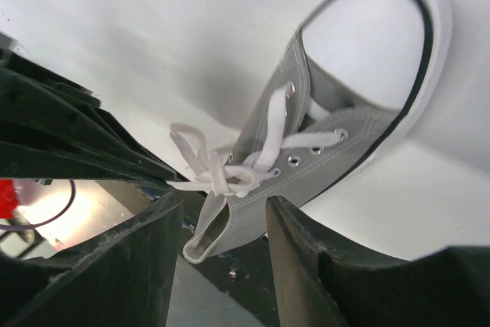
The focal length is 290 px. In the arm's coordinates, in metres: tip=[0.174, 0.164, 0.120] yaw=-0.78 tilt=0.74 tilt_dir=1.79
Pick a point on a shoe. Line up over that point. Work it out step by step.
Shoe: at (348, 92)
Where the gripper would land: (274, 160)
Error right in the image ≈ 0.032 m
Error up in the image ≈ 0.046 m
Image right, in the arm's axes = (cos(yaw), sin(yaw)) = (cos(-0.78), sin(-0.78)) = (0.711, -0.703)
Image up, in the arm's axes = (-sin(yaw), cos(yaw)) = (0.703, 0.711)
Move = error right × image right + error up × image up = 0.032 × (0.711, -0.703) + 0.046 × (0.703, 0.711) = (0.055, 0.010) m
Goal = tip + move = (0.174, 0.164) + (0.055, 0.010) = (0.229, 0.174) m
Length of the move = √(0.055² + 0.010²) = 0.056 m
Lined up already (within 0.02 m)? 0.056 ≥ 0.02, so no
